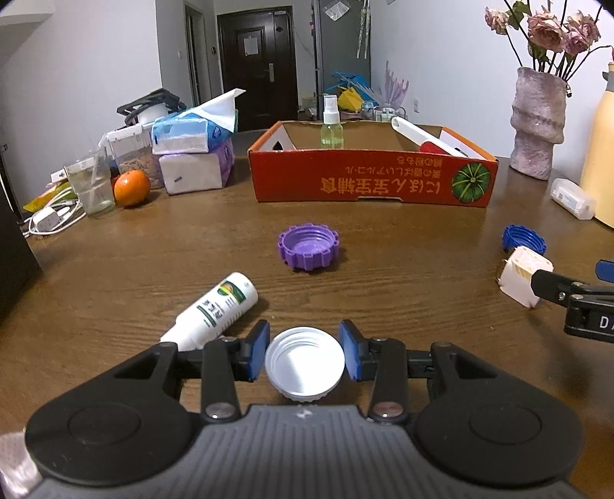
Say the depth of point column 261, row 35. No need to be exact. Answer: 345 centimeters
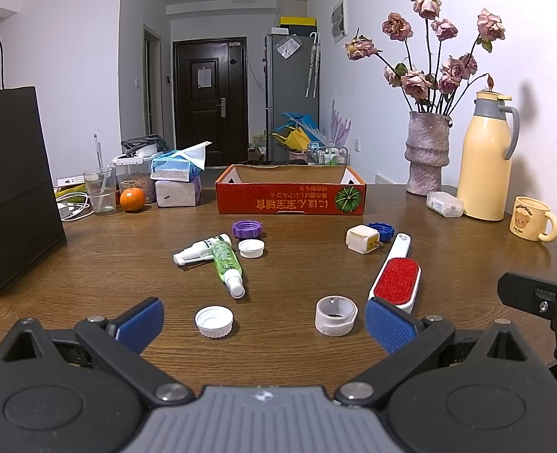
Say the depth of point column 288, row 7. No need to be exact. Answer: 333 centimeters
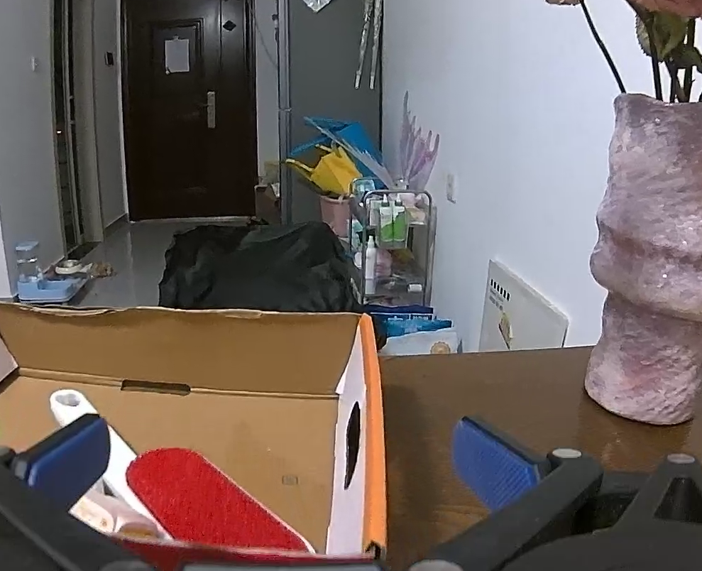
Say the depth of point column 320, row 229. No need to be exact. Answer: 144 centimeters
